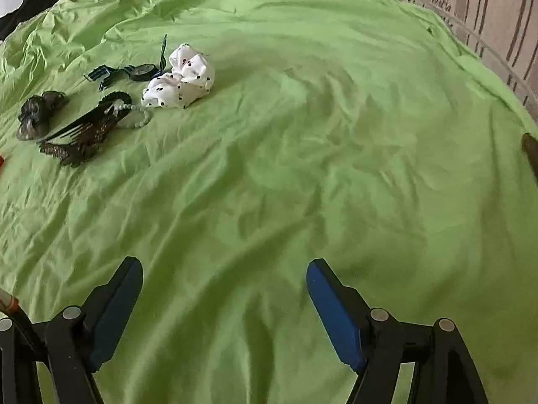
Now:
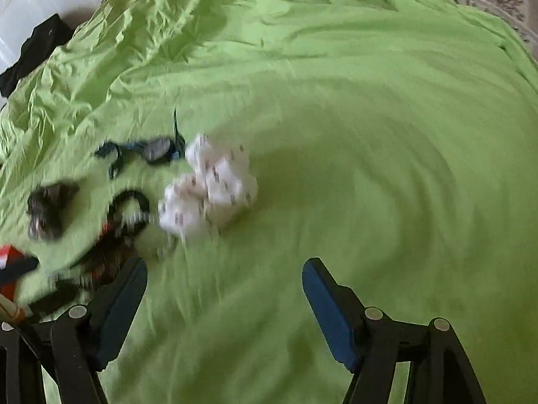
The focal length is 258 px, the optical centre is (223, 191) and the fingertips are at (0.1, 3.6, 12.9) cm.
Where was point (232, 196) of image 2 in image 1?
[198, 76]
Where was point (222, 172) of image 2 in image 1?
[194, 61]
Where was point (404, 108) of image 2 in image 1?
[327, 51]
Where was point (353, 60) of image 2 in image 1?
[298, 25]
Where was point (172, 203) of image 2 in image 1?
[155, 85]
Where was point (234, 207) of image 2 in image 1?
[198, 89]
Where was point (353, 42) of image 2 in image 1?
[301, 14]
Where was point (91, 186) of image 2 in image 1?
[82, 96]
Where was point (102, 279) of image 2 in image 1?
[89, 141]
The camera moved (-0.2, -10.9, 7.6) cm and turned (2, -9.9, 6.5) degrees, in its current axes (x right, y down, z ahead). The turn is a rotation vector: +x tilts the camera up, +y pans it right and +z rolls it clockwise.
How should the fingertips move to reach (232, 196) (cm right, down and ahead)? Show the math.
Same point in image 1: (198, 76)
Lens distortion: too large to triangulate
Depth ≈ 16.9 cm
Right of the camera = (x - centre x) · depth / focal length = (232 - 223) · 16.9 / 258 = 0.6 cm
Down from the camera = (y - centre y) · depth / focal length = (196 - 191) · 16.9 / 258 = 0.3 cm
Offset = (right, down, depth) - fingertips = (0.6, 0.3, 16.9) - (0.1, 3.6, 12.9) = (0.5, -3.3, 4.0) cm
Would closing now pinch that exact spot? no
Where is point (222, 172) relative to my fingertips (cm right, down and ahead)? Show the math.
Same point in image 1: (194, 61)
Lens distortion: too large to triangulate
Depth ≈ 16.8 cm
Right of the camera = (x - centre x) · depth / focal length = (222 - 223) · 16.8 / 258 = -0.1 cm
Down from the camera = (y - centre y) · depth / focal length = (172 - 191) · 16.8 / 258 = -1.2 cm
Offset = (right, down, depth) - fingertips = (-0.1, -1.2, 16.8) - (0.1, 3.6, 12.9) = (-0.2, -4.8, 3.9) cm
Would closing now pinch that exact spot? no
